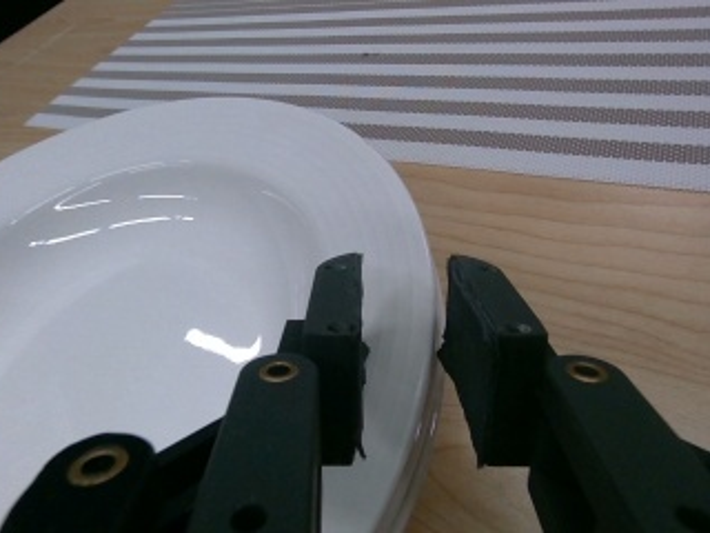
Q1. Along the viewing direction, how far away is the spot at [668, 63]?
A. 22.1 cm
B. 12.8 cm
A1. A

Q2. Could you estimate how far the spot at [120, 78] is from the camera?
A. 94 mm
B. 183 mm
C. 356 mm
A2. C

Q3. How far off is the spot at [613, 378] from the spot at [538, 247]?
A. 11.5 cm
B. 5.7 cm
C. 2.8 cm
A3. A

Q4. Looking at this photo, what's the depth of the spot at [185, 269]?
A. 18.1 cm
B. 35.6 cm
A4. A

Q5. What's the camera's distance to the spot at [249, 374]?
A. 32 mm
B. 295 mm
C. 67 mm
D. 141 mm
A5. C

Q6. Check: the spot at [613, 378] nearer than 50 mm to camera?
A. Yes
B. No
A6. B

